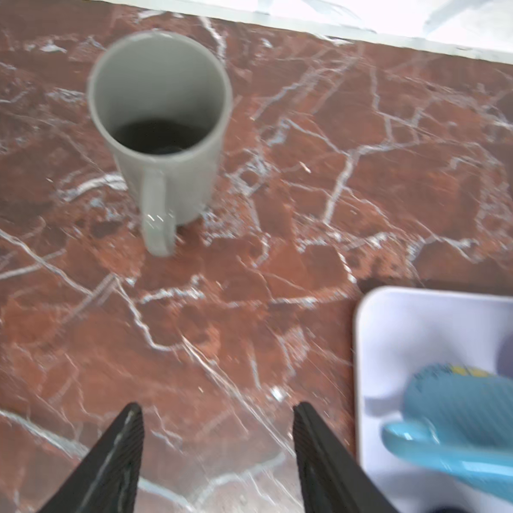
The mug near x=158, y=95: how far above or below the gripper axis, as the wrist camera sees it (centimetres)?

9.1 cm up

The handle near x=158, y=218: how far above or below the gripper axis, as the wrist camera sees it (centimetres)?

3.1 cm up

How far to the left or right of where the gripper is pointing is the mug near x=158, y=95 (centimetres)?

4.1 cm to the left

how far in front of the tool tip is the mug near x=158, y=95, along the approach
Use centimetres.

about 17.5 cm

